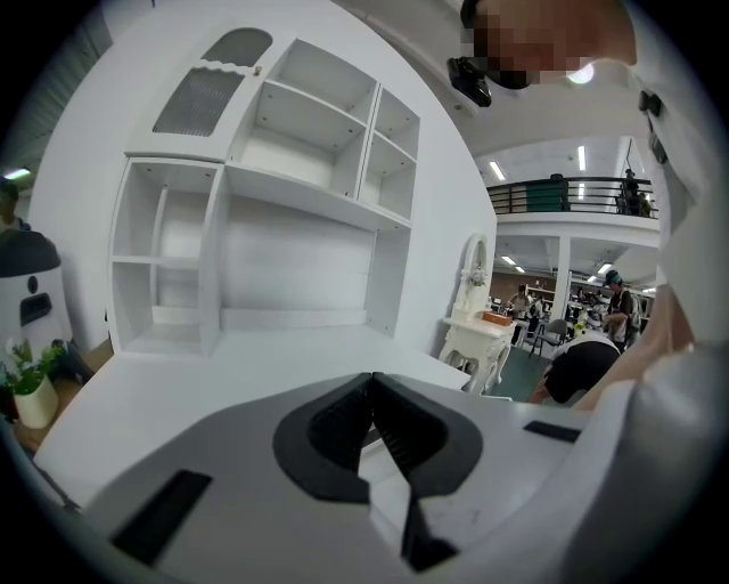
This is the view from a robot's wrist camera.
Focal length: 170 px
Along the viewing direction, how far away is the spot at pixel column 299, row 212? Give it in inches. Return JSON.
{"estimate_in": 26.4}

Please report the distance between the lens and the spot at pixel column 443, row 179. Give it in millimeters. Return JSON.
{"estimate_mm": 1124}

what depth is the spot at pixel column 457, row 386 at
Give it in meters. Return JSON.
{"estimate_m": 0.435}

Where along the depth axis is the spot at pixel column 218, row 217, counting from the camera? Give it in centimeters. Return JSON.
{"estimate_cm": 36.1}

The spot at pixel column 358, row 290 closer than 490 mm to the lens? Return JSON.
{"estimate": false}

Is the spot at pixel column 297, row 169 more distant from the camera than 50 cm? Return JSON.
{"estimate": true}

